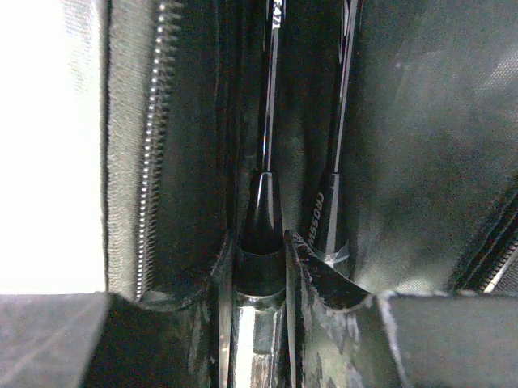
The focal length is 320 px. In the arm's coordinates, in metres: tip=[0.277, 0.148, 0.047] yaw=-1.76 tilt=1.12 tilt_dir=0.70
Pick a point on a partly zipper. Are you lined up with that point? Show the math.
Partly zipper: pixel (167, 16)
Where the gripper would land if it went straight down: (307, 226)
Error right in the image: about 0.038 m (measured in the arm's xy plane; from this camera angle, the point appears left of the landing spot)
Error up in the image: about 0.080 m
Image right, in the arm's axes = (cos(yaw), sin(yaw)) = (cos(-1.76), sin(-1.76)) = (-0.188, -0.982)
Image up, in the arm's axes = (-sin(yaw), cos(yaw)) = (0.982, -0.188)
Move = error right * image right + error up * image up = 0.038 * (-0.188, -0.982) + 0.080 * (0.982, -0.188) = (0.071, -0.052) m
New position = tip + move = (0.277, 0.148) + (0.071, -0.052) = (0.348, 0.096) m
Distance to move = sqrt(0.071^2 + (-0.052)^2) = 0.088 m
Lined up (within 0.02 m)? 0.088 >= 0.02, so no
